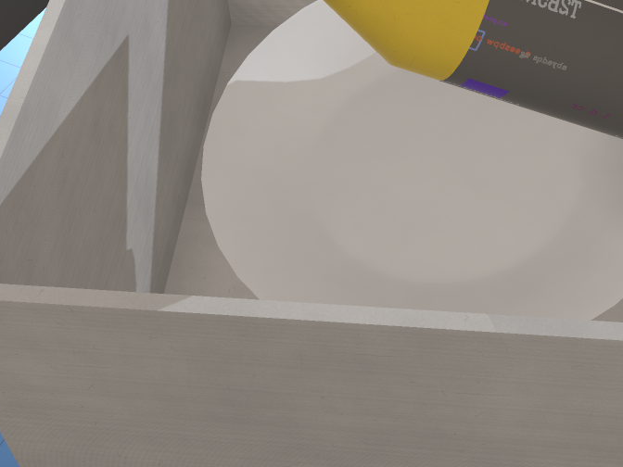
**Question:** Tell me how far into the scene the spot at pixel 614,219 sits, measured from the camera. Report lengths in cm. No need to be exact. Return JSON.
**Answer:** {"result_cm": 46}

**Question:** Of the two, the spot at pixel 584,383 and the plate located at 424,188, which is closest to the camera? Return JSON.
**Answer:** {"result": "spot at pixel 584,383"}

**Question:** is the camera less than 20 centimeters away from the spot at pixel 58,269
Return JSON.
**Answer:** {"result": false}

